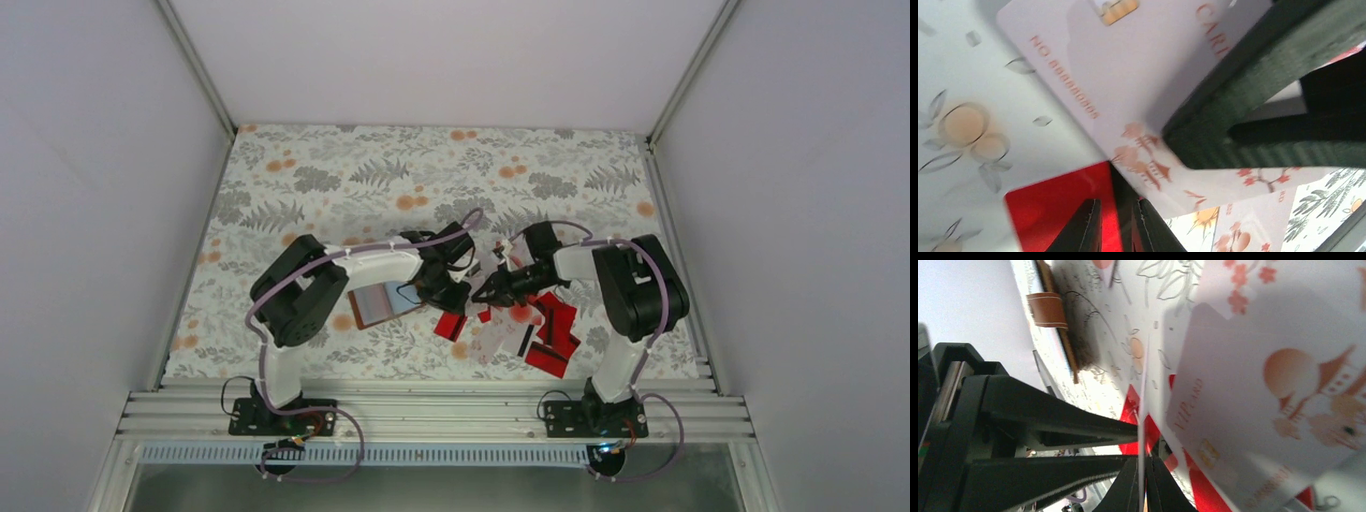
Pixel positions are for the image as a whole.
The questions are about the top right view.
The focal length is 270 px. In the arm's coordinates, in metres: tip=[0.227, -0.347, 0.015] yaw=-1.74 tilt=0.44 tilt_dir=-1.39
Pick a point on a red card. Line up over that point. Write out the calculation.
Red card: pixel (1053, 210)
Where the gripper would land: (1109, 201)
Gap right in the image: about -0.022 m
Gap up in the image: about 0.002 m
Image right, in the arm's axes = (cos(yaw), sin(yaw)) = (cos(-1.74), sin(-1.74)) = (-0.168, -0.986)
Image up, in the arm's axes = (-sin(yaw), cos(yaw)) = (0.986, -0.168)
Move = gap right * image right + gap up * image up = -0.022 * (-0.168, -0.986) + 0.002 * (0.986, -0.168) = (0.006, 0.021) m
Goal = tip + move = (0.227, -0.347) + (0.006, 0.021) = (0.233, -0.326) m
Distance to move = sqrt(0.006^2 + 0.021^2) = 0.022 m
Lined up before the move (within 0.02 m)? 0.022 >= 0.02, so no
